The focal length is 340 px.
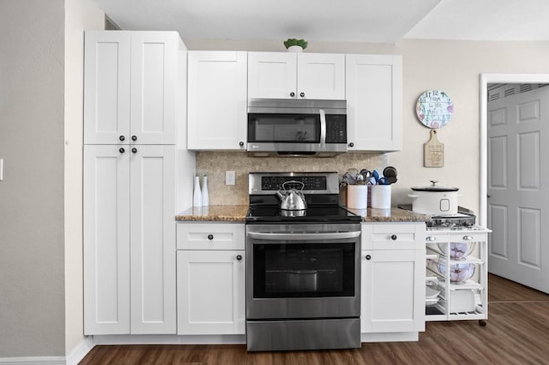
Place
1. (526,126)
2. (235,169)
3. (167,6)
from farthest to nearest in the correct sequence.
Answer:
(526,126)
(235,169)
(167,6)

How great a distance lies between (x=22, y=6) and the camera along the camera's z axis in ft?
6.47

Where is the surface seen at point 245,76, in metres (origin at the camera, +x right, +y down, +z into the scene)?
(-0.22, -0.81, 2.59)

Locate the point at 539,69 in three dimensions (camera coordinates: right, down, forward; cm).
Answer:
(247, -105, 321)

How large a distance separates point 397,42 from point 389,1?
0.85 meters

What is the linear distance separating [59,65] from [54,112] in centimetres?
28

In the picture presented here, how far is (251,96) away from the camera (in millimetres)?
2593

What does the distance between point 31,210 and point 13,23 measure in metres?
1.09

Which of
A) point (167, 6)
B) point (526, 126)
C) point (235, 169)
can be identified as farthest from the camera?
point (526, 126)

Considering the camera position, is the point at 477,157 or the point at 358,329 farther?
the point at 477,157

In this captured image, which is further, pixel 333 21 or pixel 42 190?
pixel 333 21

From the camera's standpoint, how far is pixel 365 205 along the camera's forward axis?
2.69m

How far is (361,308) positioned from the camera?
230cm

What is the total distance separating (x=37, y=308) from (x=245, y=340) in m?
1.30

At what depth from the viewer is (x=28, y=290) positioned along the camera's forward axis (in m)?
1.99

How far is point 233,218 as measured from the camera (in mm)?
2260

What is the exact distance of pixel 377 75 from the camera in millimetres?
2666

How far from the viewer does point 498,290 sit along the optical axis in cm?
346

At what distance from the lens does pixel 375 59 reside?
2655 mm

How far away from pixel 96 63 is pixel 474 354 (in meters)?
3.15

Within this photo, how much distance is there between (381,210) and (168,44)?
1.95 metres

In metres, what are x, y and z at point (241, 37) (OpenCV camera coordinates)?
(-0.29, -1.24, 2.93)

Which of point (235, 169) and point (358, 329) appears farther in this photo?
point (235, 169)
